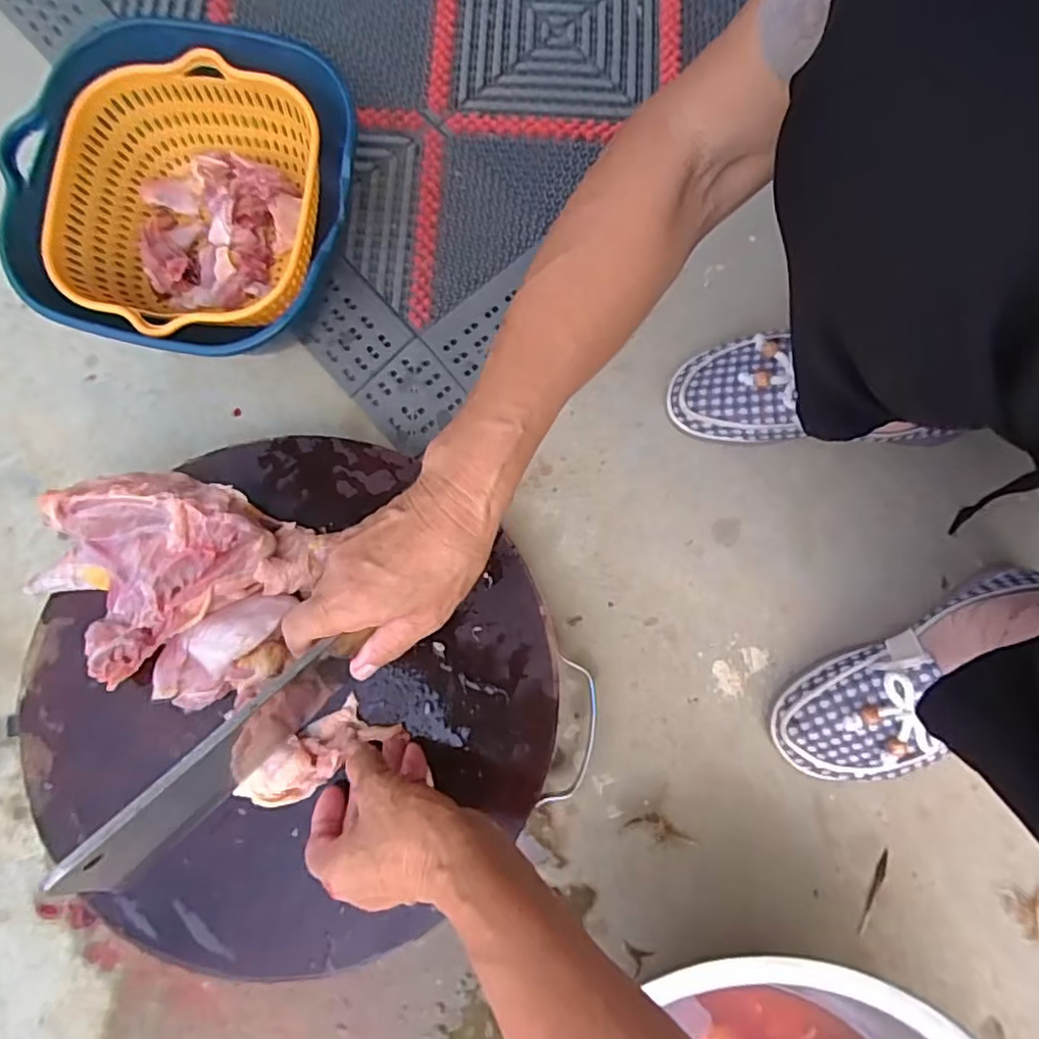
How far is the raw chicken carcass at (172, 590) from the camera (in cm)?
43.4
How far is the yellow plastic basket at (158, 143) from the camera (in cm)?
50.2
